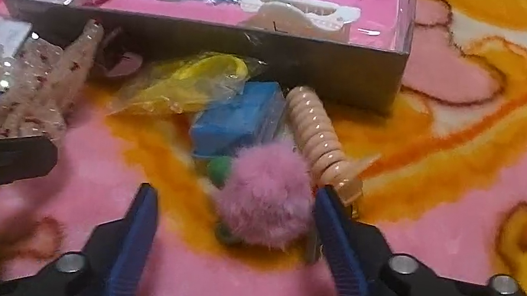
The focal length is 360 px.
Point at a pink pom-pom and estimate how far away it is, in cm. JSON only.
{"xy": [264, 201], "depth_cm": 12.0}
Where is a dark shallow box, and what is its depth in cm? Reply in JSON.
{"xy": [350, 74], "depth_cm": 17.0}
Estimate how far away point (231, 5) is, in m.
0.26
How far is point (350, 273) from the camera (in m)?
0.08
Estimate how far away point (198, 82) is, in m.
0.17
